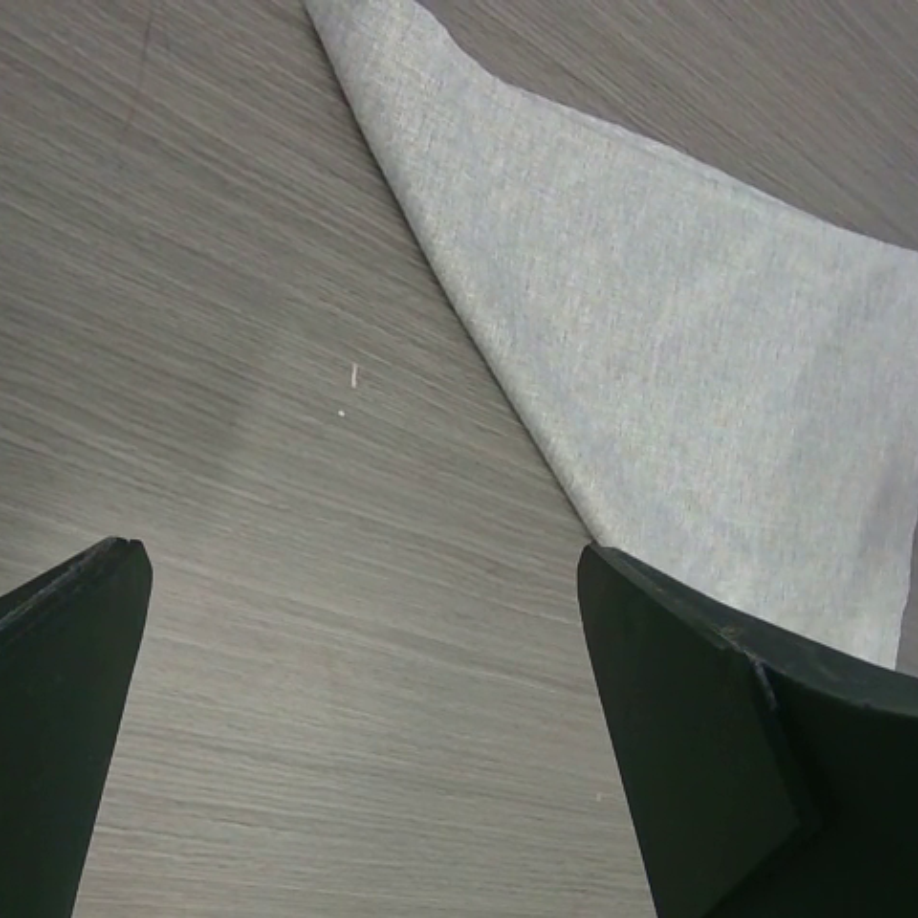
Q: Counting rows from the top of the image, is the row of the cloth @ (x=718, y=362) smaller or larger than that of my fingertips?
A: The row number is smaller for the cloth @ (x=718, y=362).
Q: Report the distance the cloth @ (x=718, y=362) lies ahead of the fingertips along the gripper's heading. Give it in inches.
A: Around 9.1 inches forward.
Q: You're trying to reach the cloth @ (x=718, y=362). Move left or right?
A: Right.
